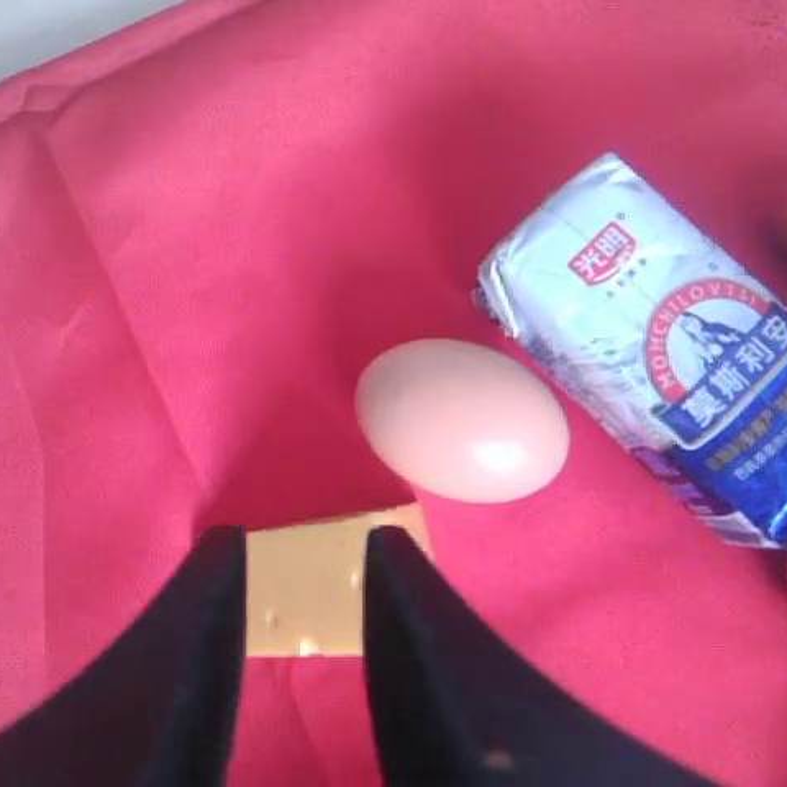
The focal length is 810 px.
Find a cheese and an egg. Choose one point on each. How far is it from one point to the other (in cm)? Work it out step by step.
Cheese: pixel (309, 595), depth ≈ 21.1 cm
Egg: pixel (461, 418), depth ≈ 21.3 cm
Gap across the image ≈ 6.1 cm
Depth gap = 21.3 − 21.1 = 0.2 cm
Total distance = √(gap across the image² + depth gap²) = √(6.1² + 0.2²) = 6.1 cm
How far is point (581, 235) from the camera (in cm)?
20.9
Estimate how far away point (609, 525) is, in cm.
23.8
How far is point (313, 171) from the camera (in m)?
0.264
